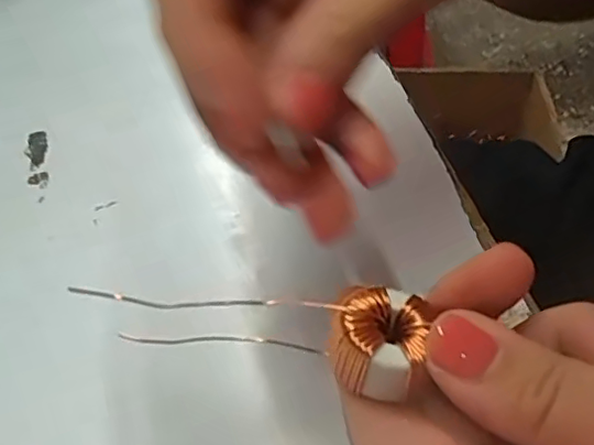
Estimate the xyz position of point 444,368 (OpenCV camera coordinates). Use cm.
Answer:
(3.0, 2.9, 12.2)

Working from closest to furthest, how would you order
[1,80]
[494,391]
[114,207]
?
[494,391] → [114,207] → [1,80]

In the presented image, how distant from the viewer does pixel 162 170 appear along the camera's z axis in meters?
0.22

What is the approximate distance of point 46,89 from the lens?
267mm

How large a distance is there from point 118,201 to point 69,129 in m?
0.05

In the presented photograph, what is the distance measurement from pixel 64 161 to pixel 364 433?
166 millimetres

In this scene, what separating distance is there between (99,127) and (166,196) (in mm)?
50

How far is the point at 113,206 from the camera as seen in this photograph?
0.728 feet

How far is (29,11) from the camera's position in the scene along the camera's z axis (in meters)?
0.31

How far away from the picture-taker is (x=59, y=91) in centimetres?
26.5

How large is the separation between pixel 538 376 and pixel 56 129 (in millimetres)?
206

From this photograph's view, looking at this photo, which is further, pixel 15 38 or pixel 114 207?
pixel 15 38

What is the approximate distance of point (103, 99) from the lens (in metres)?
0.25

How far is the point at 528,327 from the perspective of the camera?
134 millimetres

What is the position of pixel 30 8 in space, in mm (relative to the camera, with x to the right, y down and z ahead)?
(-139, -111, 319)

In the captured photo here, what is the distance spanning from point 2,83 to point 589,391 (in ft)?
0.87

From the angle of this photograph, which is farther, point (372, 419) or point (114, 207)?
point (114, 207)

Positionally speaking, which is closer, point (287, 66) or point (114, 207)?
point (287, 66)

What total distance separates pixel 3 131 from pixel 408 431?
210 millimetres

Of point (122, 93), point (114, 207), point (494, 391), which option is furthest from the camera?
point (122, 93)

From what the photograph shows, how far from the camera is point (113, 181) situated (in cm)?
22.7

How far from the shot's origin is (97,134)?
24.1cm

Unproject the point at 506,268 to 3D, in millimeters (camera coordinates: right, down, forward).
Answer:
(45, 10, 132)
